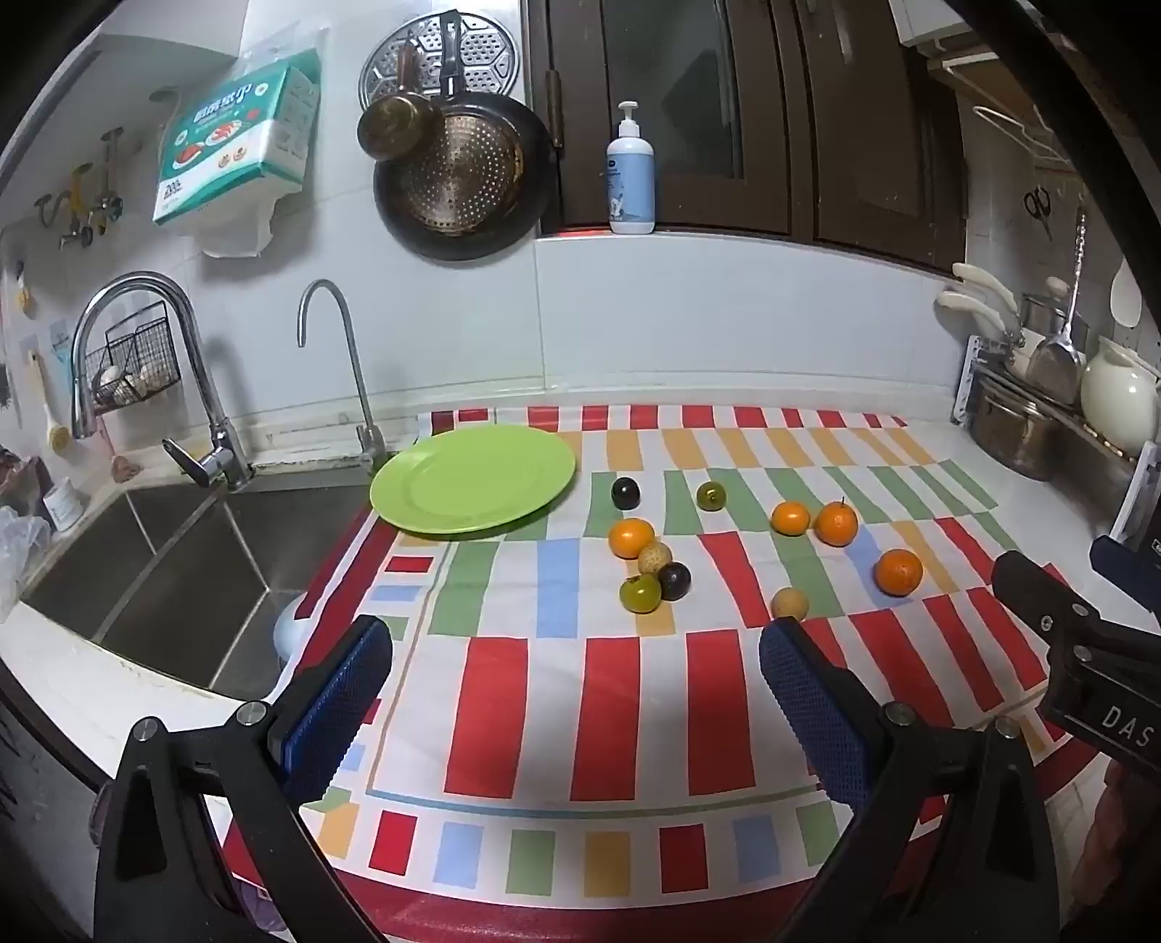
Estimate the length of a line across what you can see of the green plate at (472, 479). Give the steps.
True span ≈ 21.9 cm
Opposite edges: (373, 508), (573, 449)
Span in pixels = √((573 − 373)² + (508 − 449)²) = 209 px
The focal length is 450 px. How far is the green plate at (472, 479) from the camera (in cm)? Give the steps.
Distance from the camera = focal length × true span ÷ span in pixels = 450 × 21.9 ÷ 209 = 47.2 cm
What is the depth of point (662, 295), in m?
0.52
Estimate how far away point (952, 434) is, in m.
0.53
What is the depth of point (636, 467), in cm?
48.4
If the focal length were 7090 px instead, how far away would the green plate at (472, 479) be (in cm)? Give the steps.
Distance from the camera = focal length × true span ÷ span in pixels = 7090 × 21.9 ÷ 209 = 742.9 cm
